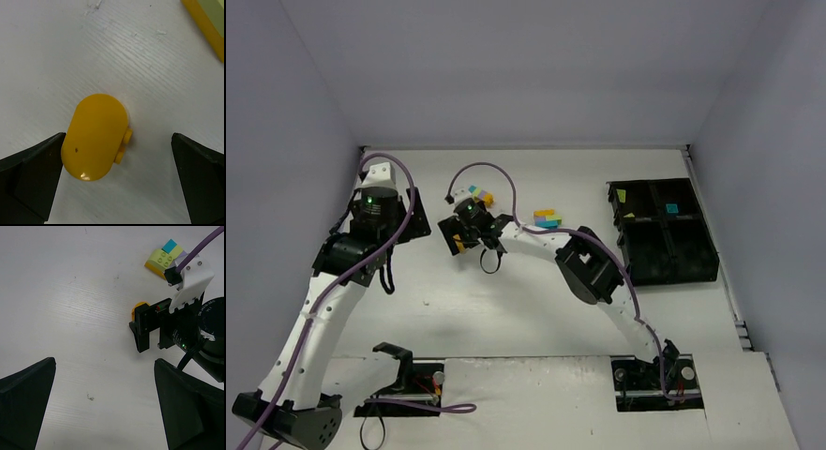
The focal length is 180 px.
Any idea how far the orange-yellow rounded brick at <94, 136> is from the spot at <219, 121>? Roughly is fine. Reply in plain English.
Somewhere around 99 millimetres.
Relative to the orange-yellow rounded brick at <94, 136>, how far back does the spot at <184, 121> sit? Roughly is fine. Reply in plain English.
20 millimetres farther.
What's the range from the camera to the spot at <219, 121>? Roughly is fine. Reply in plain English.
It's 143 millimetres away.
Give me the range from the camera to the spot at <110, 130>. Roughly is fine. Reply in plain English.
Around 125 millimetres.
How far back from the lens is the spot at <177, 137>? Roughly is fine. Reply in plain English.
Somewhere near 131 millimetres.
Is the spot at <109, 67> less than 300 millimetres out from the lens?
yes
